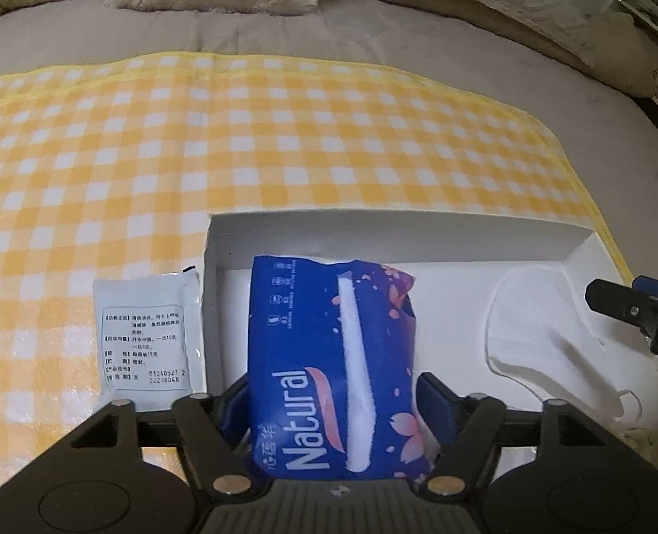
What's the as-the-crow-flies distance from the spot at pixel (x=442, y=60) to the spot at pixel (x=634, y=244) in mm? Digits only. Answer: 399
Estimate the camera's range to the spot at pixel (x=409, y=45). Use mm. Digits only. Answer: 482
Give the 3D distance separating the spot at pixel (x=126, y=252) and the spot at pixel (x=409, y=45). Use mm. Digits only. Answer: 504
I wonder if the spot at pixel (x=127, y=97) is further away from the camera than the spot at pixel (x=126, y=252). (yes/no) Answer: yes
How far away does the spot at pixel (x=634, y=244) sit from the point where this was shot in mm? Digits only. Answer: 376
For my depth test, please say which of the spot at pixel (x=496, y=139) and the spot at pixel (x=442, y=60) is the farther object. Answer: spot at pixel (x=442, y=60)
